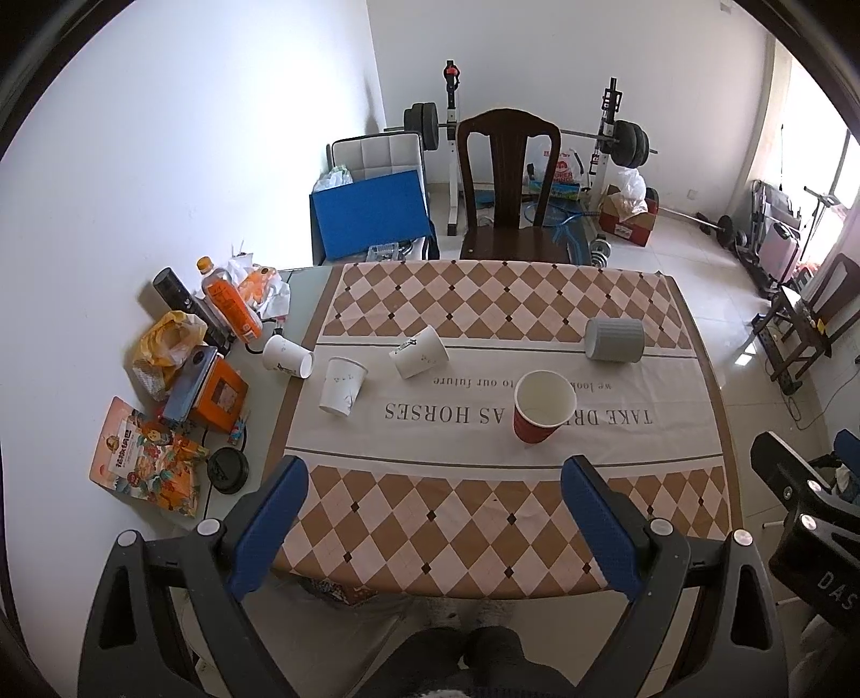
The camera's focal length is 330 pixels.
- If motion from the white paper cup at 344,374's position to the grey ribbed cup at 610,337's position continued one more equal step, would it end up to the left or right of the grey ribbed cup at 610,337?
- right
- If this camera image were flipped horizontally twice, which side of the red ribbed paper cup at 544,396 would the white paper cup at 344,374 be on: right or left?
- left
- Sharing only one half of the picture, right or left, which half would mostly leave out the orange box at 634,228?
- left
